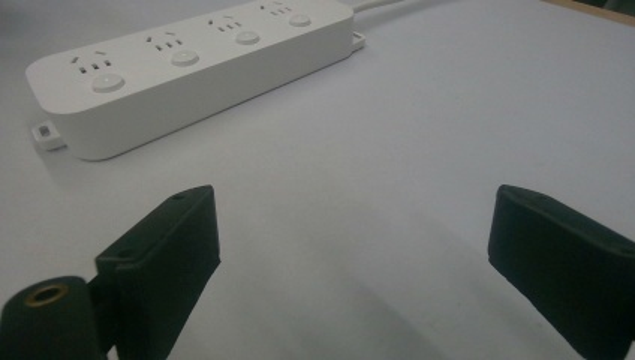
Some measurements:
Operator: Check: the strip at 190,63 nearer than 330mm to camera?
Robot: Yes
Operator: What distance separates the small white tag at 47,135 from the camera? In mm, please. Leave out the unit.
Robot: 179
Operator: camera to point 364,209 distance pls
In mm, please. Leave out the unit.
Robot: 159
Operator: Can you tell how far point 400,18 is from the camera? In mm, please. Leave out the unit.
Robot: 307
